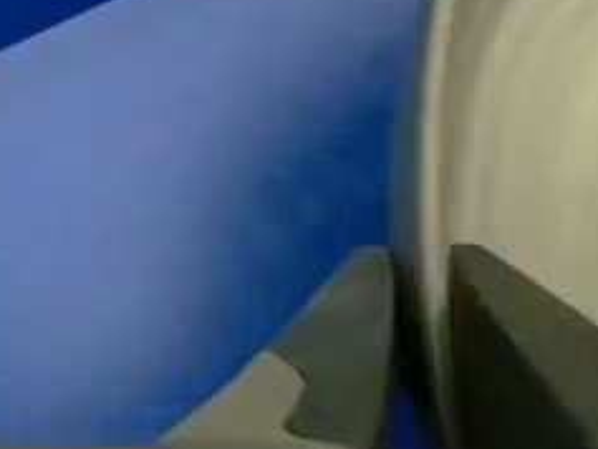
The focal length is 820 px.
### How far away does the spot at column 31, row 240 sit from the point where this was shot? Answer in a sentence.
Along the camera's viewing axis, the spot at column 31, row 240 is 13.6 centimeters out.

### If I'm looking through this camera, how far away is the spot at column 69, row 157? Answer in a sentence.
In this image, the depth of the spot at column 69, row 157 is roughly 14.2 centimeters.

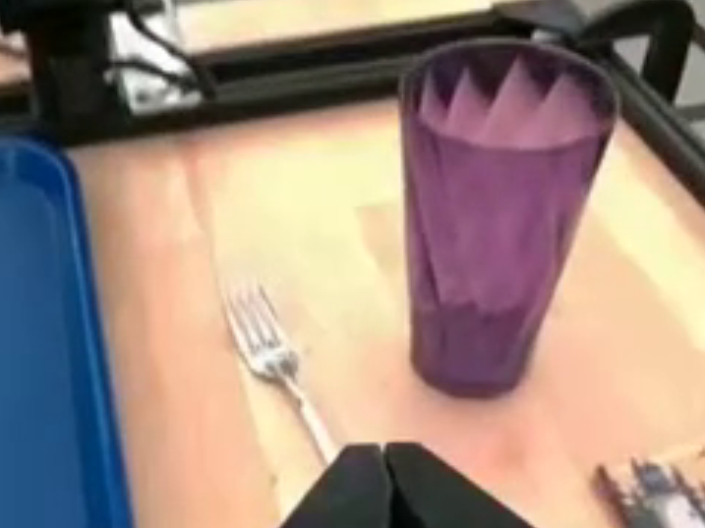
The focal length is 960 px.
### How far away does the spot at column 358, row 222 sit from the point where this was shot? Answer in a sentence.
Along the camera's viewing axis, the spot at column 358, row 222 is 57.1 centimeters out.

### If I'm looking through this camera, how far away is the spot at column 514, row 485? Answer in a sentence.
In this image, the depth of the spot at column 514, row 485 is roughly 43.5 centimeters.

